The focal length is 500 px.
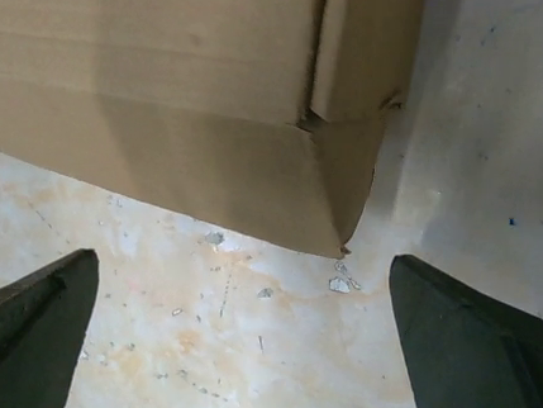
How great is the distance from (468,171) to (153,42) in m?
0.101

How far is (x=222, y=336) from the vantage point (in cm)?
22.2

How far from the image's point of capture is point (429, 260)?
6.63 inches

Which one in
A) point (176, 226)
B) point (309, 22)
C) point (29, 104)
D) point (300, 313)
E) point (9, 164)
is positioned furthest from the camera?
point (9, 164)

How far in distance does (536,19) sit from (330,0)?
0.235 feet

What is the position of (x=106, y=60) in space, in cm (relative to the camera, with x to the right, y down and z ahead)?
(-4.5, -4.0, 13.4)

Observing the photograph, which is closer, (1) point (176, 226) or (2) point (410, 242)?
(2) point (410, 242)

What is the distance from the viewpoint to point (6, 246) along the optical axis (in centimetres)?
29.4

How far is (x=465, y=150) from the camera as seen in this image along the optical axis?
0.155m

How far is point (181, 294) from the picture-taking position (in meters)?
0.229

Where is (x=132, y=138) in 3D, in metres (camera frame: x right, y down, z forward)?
(-0.042, -0.020, 0.149)

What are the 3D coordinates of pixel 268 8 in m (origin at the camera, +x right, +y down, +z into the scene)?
(-0.001, -0.043, 0.108)

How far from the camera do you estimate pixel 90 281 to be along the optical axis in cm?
14.6

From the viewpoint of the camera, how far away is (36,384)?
10.8 centimetres

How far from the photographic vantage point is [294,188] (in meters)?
0.130

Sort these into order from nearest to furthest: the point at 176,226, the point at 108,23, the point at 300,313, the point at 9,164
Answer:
the point at 108,23 < the point at 300,313 < the point at 176,226 < the point at 9,164

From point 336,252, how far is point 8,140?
0.147 meters

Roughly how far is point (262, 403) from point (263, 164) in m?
0.134

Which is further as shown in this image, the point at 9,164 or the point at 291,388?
the point at 9,164

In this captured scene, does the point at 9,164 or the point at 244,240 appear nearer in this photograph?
the point at 244,240

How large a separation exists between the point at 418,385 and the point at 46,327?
9.4 cm

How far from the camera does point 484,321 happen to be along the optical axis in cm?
9.6

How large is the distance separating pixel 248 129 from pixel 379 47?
4.0 cm
